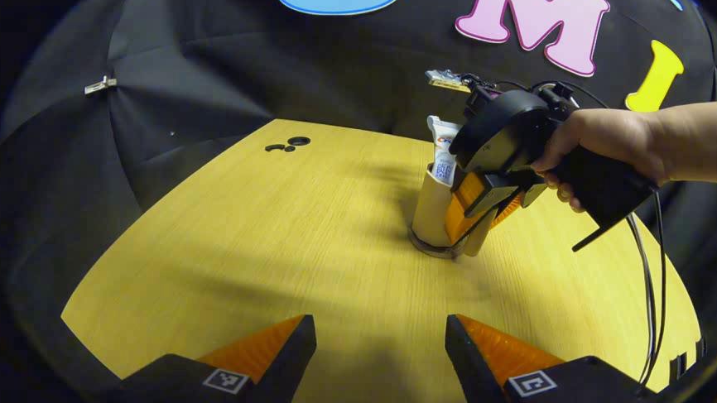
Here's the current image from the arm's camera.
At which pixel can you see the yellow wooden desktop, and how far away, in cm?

x=269, y=247, 32.5 centimeters

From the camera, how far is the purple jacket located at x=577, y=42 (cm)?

no purple jacket in this image

